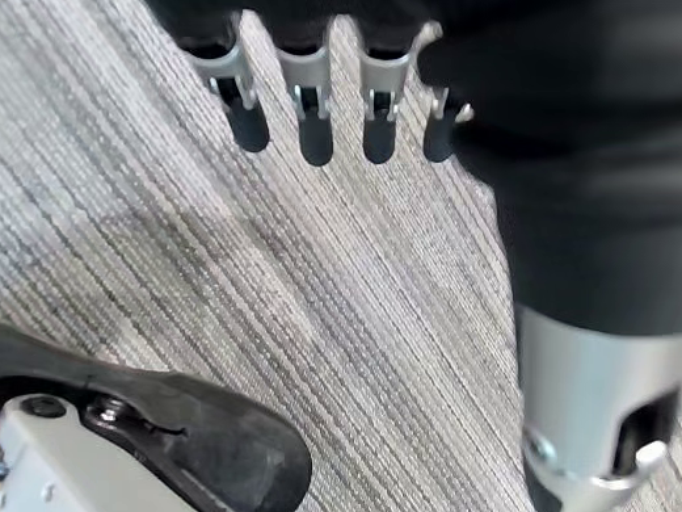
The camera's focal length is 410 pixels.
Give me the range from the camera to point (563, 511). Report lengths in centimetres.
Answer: 8.1 centimetres.
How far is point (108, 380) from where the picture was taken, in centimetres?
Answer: 16.8 centimetres.
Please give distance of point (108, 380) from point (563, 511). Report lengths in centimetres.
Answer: 16.6 centimetres.
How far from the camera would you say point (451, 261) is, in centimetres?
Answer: 35.2 centimetres.
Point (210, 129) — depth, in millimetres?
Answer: 266 millimetres.
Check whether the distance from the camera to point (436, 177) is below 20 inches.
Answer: Yes.
